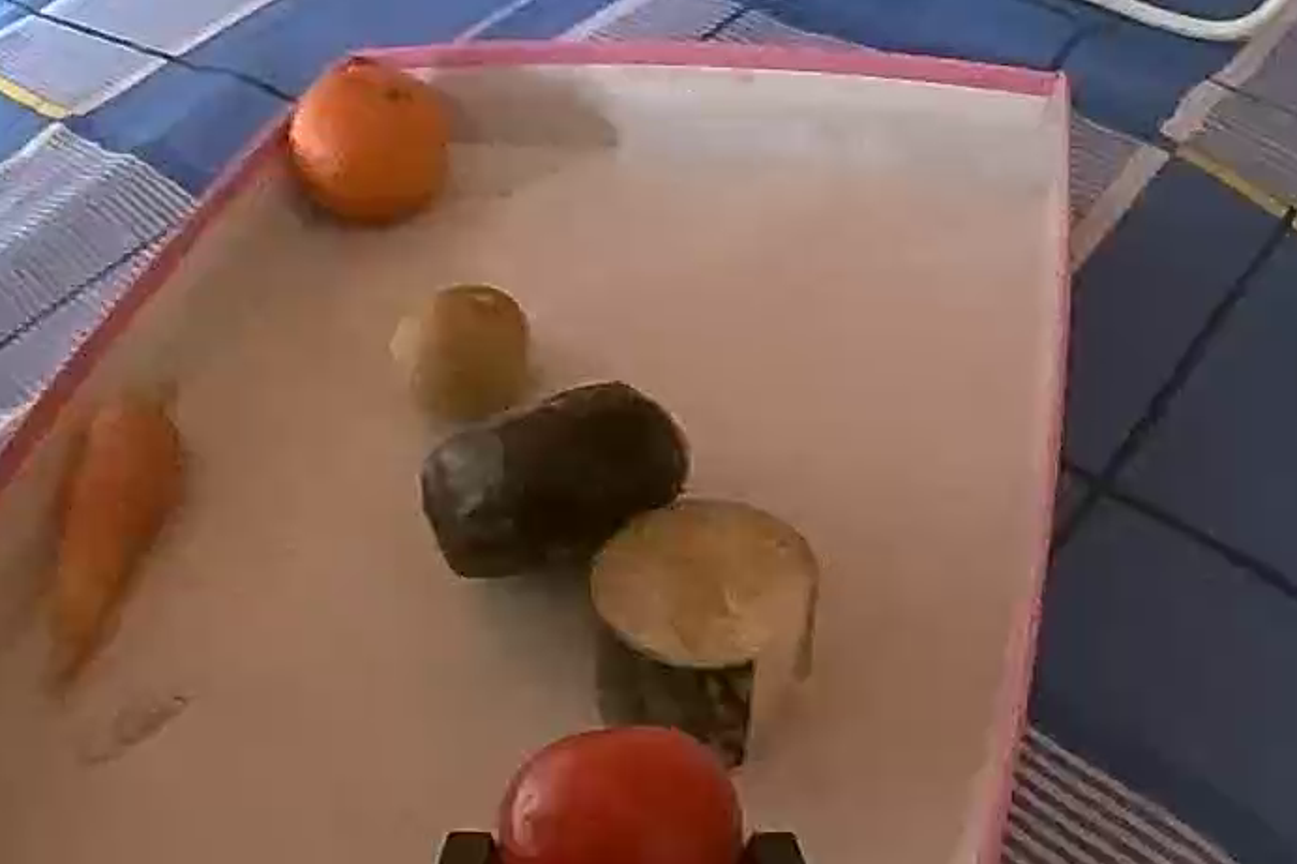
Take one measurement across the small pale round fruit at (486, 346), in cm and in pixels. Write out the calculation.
True size ≈ 2.4 cm
Endpoints: (411, 372), (530, 332)
Apparent size = √((530 − 411)² + (372 − 332)²) = 126 px
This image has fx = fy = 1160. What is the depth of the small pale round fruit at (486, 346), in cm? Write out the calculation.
Distance = focal length × true size ÷ apparent size = 1160 × 2.4 ÷ 126 = 22.1 cm
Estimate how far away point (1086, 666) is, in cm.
18.1
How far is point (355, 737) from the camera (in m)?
0.189
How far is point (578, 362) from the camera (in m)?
0.237
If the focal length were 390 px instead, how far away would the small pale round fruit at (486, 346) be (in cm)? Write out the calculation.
Distance = focal length × true size ÷ apparent size = 390 × 2.4 ÷ 126 = 7.4 cm
